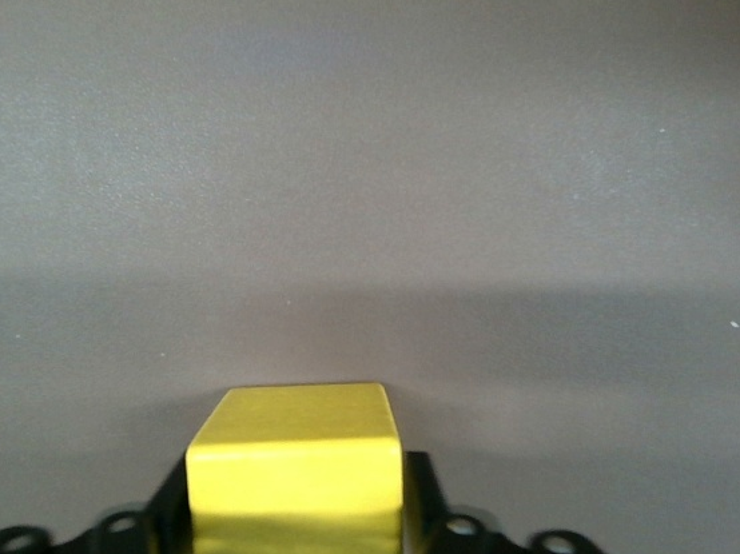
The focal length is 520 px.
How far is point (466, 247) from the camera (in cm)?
16.1
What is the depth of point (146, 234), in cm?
15.9
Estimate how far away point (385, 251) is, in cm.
16.1
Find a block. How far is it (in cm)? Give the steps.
Position in the image: (294, 495)
Endpoints: (188, 500), (403, 495)
Apparent span = √((403 − 188)² + (500 − 495)²) = 215 px
Actual span ≈ 4.9 cm
Distance = focal length × actual span / apparent span = 520 × 4.9 / 215 = 11.9 cm
